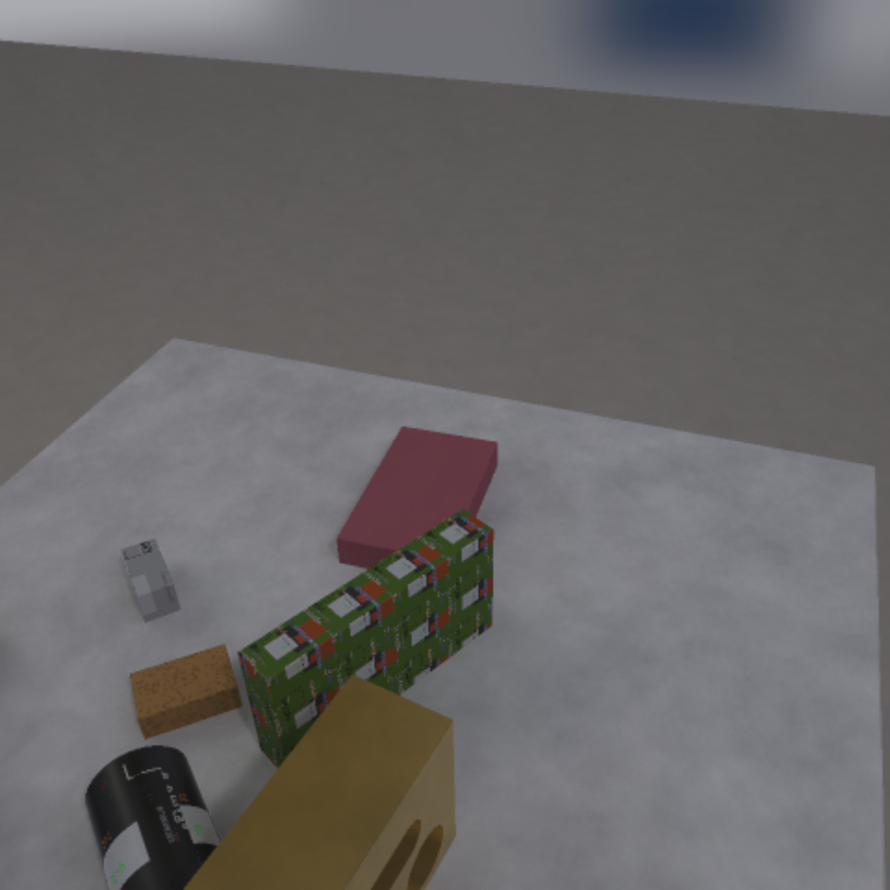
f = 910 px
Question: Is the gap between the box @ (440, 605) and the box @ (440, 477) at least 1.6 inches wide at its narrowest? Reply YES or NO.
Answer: NO

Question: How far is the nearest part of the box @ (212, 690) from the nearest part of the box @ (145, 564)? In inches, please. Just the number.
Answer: 2.7

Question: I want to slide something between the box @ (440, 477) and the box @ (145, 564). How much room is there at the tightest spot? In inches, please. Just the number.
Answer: 5.4

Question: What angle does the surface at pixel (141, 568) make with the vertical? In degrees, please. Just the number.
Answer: 90

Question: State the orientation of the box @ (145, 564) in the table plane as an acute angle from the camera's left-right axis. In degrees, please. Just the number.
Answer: 62

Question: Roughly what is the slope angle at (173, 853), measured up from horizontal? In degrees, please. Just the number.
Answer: 11

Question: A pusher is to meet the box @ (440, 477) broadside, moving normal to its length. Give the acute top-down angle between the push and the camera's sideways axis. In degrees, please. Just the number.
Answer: 18

